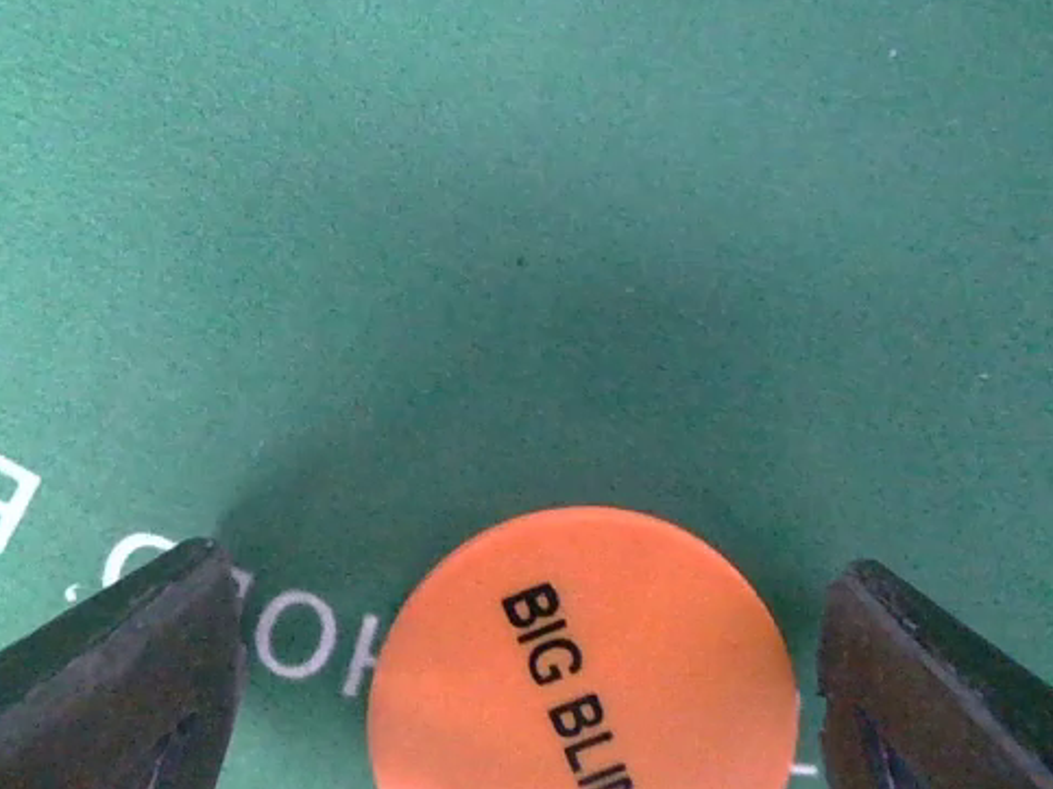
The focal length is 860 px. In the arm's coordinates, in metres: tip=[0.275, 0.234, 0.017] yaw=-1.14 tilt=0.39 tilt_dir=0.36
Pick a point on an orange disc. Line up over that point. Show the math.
Orange disc: pixel (585, 674)
Spot straight below the gripper: (540, 602)
Offset right in the picture ~ 0.005 m
Offset up in the picture ~ -0.008 m
Picture right, in the arm's axes = (cos(yaw), sin(yaw)) = (cos(-1.14), sin(-1.14)) = (0.418, -0.909)
Picture up, in the arm's axes = (-sin(yaw), cos(yaw)) = (0.909, 0.418)
Move = offset right * picture right + offset up * picture up = 0.005 * (0.418, -0.909) + (-0.008) * (0.909, 0.418) = (-0.005, -0.008) m
Target = tip + move = (0.275, 0.234) + (-0.005, -0.008) = (0.270, 0.226) m
Length of the move = sqrt((-0.005)**2 + (-0.008)**2) = 0.009 m
Already lined up (within 0.02 m)? 0.009 < 0.02, so yes
